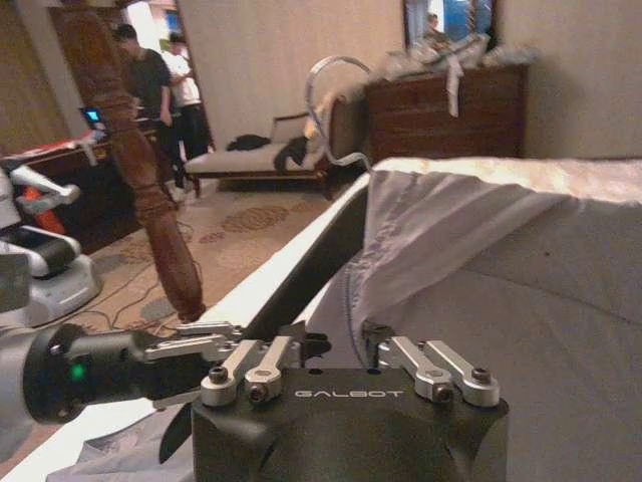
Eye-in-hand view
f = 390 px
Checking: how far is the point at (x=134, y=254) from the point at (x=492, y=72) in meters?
Best guess: 2.93 meters.
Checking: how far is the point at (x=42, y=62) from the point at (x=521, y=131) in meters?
Best guess: 5.37 meters.
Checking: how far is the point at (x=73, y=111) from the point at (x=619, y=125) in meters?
Best guess: 5.78 meters.
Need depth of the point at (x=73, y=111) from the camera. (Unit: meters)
Looks like 4.93 meters.
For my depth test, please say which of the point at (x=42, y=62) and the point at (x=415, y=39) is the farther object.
That would be the point at (x=42, y=62).
